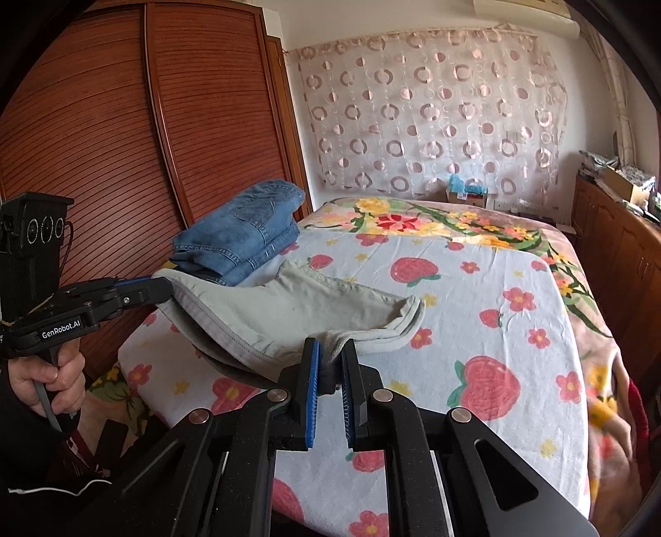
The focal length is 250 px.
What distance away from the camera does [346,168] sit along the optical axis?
2.079 metres

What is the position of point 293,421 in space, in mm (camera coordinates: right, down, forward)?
(-10, 43, 74)

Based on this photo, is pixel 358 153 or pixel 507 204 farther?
pixel 358 153

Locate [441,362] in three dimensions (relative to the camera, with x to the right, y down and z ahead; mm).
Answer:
(138, 93, 283)

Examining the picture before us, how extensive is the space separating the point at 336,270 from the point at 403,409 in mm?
420

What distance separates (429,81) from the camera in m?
1.332

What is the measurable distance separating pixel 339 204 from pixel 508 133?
1350 mm

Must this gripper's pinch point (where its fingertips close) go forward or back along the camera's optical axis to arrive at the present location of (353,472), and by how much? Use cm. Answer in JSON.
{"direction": "forward", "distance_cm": 5.8}

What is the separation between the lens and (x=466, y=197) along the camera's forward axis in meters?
1.574

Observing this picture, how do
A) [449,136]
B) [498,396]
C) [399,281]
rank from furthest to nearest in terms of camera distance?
[449,136], [399,281], [498,396]

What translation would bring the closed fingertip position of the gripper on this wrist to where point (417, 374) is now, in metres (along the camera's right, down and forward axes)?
(0.103, 0.066, 0.147)

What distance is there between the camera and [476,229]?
3.493 ft

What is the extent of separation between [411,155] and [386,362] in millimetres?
1909

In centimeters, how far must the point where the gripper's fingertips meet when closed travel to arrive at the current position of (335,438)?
14.5

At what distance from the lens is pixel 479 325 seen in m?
0.319

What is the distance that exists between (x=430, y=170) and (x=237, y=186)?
145.3 centimetres

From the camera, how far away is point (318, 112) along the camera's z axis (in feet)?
6.067

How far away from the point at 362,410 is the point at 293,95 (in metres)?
2.451

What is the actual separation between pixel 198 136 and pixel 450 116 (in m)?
1.645

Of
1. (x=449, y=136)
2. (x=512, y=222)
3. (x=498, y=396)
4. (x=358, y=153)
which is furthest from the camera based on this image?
(x=358, y=153)

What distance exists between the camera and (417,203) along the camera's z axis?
4.514 feet

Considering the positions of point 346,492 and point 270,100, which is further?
point 270,100

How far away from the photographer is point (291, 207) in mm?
527

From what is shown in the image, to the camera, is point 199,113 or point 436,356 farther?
point 199,113

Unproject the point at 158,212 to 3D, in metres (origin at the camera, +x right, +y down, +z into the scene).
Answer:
(-0.600, -0.261, 0.769)

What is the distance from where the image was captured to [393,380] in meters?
0.274

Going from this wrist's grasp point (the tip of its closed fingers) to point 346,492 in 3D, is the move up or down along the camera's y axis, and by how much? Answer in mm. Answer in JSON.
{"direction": "down", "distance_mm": 141}
